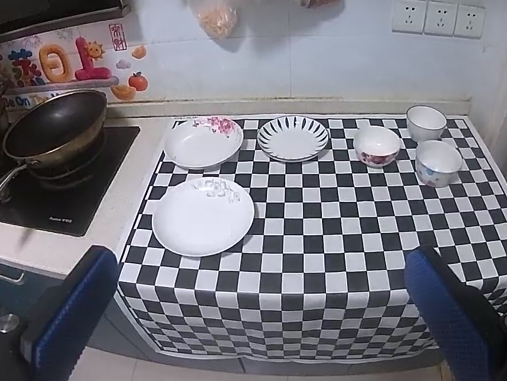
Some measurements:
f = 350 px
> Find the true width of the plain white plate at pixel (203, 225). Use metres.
approx. 0.216m
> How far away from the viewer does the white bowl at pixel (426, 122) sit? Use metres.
approx. 0.921m
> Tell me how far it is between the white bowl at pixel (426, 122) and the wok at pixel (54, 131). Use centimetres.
approx. 103.3cm
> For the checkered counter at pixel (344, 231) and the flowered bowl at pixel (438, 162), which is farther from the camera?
the flowered bowl
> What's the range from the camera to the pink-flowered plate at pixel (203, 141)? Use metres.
approx. 0.923m
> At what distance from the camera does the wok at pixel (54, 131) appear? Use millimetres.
approx. 833mm
